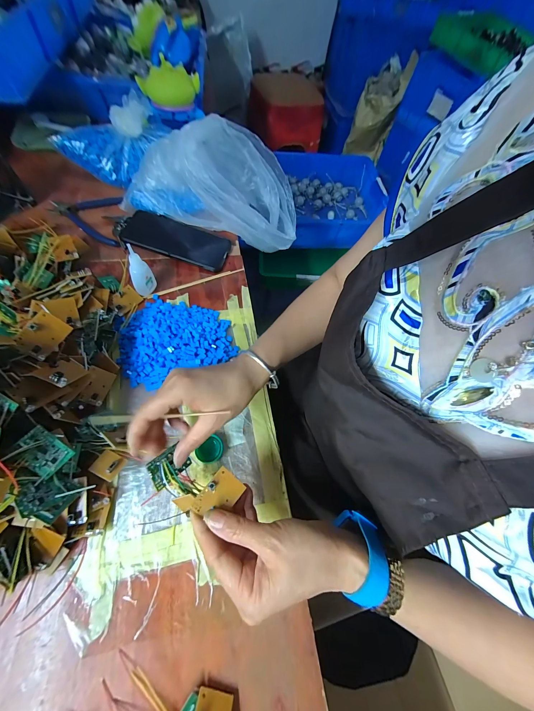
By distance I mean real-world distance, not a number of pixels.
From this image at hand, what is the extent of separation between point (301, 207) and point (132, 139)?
744mm

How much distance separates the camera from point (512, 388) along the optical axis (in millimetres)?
154

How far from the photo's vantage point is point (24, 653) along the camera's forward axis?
0.231m

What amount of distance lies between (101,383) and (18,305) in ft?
0.536

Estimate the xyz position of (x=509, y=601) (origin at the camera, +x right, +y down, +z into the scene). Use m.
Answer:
(0.150, 0.152, 0.157)

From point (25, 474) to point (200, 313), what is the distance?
0.263 m

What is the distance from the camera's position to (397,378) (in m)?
0.205

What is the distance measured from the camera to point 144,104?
1.593ft

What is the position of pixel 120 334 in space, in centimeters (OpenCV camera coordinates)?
(-20.8, -3.0, 36.0)

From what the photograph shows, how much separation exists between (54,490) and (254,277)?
793mm

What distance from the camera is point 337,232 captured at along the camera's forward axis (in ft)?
3.038

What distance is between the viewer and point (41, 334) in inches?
10.17

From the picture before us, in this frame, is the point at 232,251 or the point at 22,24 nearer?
the point at 232,251

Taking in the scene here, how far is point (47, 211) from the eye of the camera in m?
0.474

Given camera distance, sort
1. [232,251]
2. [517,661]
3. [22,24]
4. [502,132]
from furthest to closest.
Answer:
[22,24] > [232,251] > [517,661] > [502,132]

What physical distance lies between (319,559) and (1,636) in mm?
307

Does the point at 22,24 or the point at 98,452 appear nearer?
the point at 98,452

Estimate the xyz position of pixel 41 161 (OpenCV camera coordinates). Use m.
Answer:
(-0.501, -0.431, 0.563)

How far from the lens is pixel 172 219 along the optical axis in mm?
490

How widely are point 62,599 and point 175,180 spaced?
23.12 inches

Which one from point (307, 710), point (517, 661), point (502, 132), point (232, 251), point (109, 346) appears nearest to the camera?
point (502, 132)

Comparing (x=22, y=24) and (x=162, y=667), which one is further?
(x=22, y=24)

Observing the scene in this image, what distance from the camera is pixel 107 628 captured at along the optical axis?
240 millimetres
